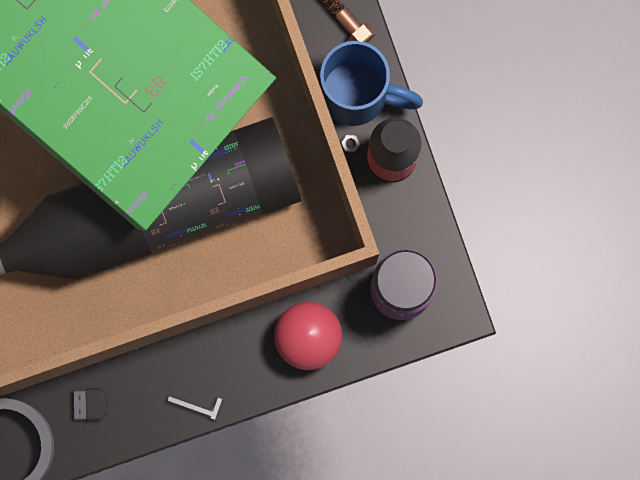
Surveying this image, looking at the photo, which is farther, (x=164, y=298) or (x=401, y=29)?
(x=401, y=29)

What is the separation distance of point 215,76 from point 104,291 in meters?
0.269

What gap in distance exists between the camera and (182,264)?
95.92 inches

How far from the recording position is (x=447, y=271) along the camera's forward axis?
8.002 ft

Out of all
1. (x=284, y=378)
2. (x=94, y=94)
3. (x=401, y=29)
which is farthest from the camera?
(x=401, y=29)

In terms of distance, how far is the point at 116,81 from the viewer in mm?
2284

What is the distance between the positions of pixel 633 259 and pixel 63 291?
3.819 ft

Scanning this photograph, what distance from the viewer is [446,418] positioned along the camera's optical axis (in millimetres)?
3353

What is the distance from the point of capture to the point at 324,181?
244.4 centimetres

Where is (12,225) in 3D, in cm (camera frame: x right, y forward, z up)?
(-30.6, 244.0, 1.4)

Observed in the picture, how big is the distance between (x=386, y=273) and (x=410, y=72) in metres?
1.113

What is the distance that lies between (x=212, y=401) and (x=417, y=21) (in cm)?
110.9

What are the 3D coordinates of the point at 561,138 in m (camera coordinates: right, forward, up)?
(0.334, 3.389, 0.140)

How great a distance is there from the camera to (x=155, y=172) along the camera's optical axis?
90.38 inches

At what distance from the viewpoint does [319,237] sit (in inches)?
96.03

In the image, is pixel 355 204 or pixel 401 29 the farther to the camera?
pixel 401 29

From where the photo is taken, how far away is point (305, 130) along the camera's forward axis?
2449 mm
